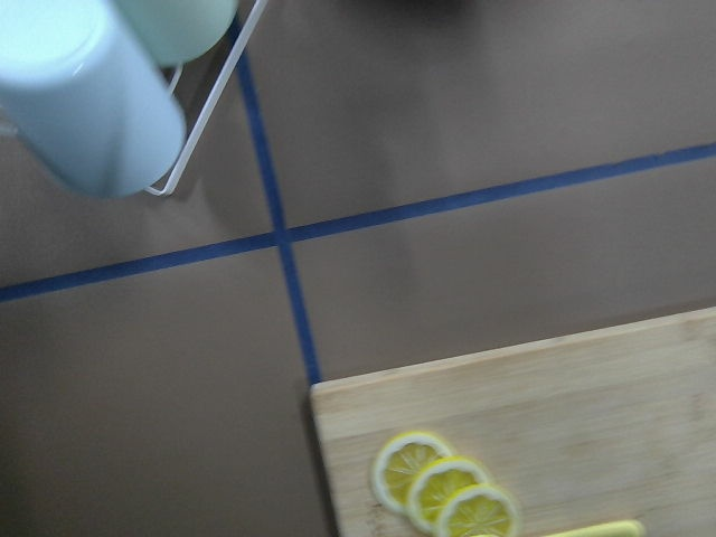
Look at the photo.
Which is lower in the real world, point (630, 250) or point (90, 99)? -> point (630, 250)
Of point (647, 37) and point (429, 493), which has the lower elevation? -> point (647, 37)
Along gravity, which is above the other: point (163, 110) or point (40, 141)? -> point (40, 141)
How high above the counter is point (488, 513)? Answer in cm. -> about 2.2cm
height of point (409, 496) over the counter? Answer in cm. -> about 2.4cm
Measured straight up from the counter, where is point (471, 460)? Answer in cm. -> about 1.5cm
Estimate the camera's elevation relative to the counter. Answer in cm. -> about 36.2cm
